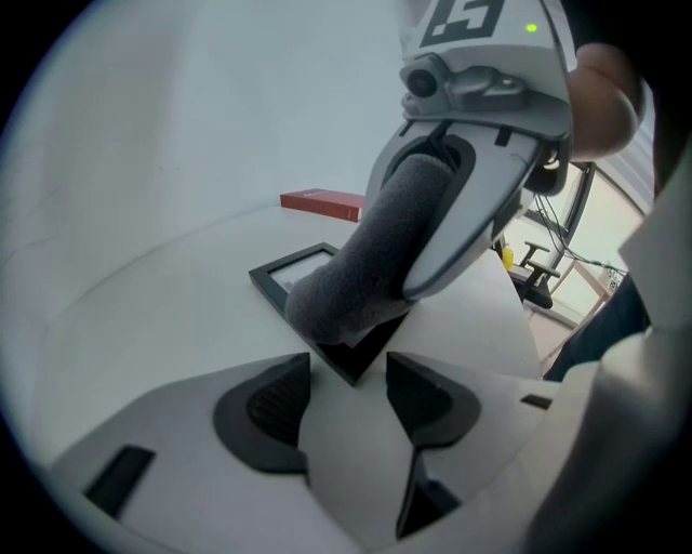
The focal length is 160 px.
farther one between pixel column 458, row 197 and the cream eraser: not in this picture
